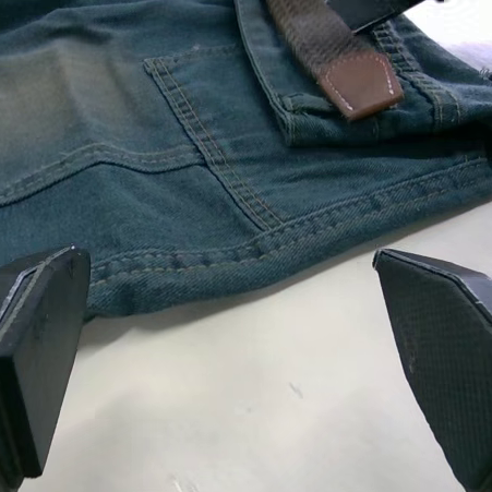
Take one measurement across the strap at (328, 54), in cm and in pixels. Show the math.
Physical size ≈ 2.5 cm
Edge pixels: (308, 71), (354, 34)
Size in the image = sqrt((354 - 308)^2 + (71 - 34)^2) = 59 px
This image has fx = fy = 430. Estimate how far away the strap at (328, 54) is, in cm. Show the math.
Distance from the camera = focal length * physical size / size in the image = 430 * 2.5 / 59 = 18.2 cm
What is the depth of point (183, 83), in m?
0.195
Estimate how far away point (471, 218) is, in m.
0.169
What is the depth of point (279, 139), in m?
0.177
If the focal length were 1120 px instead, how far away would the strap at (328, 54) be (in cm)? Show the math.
Distance from the camera = focal length * physical size / size in the image = 1120 * 2.5 / 59 = 47.5 cm
